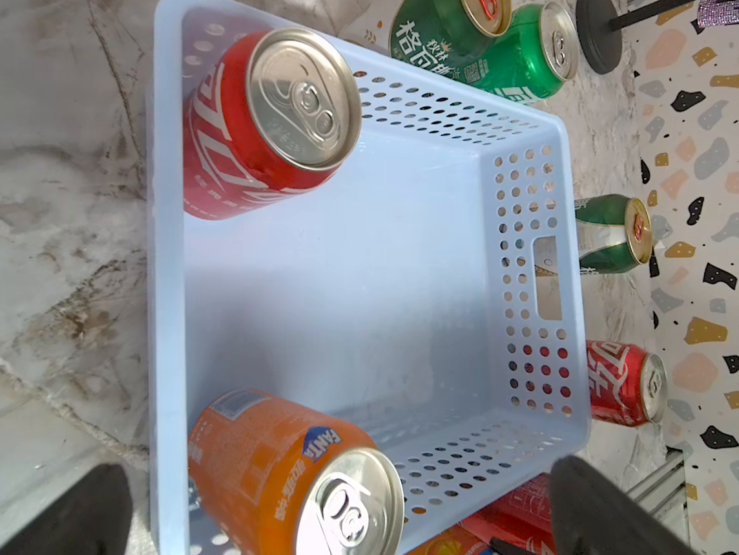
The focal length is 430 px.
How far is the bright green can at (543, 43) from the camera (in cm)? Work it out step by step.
Real size ≈ 7.8 cm
Edge pixels: (493, 92), (571, 17)
Apparent size = √((571 − 493)² + (92 − 17)²) = 108 px
Depth = focal length × real size / apparent size = 430 × 7.8 / 108 = 31.1 cm
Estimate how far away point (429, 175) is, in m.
0.383
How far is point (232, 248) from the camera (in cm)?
26.9
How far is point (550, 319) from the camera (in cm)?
38.1
